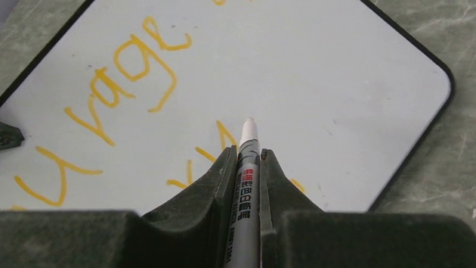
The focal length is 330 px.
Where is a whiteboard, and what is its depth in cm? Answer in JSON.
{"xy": [275, 49], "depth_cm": 28.7}
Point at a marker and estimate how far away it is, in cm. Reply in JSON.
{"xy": [241, 267], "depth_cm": 8.1}
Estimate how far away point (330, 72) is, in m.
0.288
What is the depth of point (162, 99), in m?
0.279
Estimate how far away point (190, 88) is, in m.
0.282
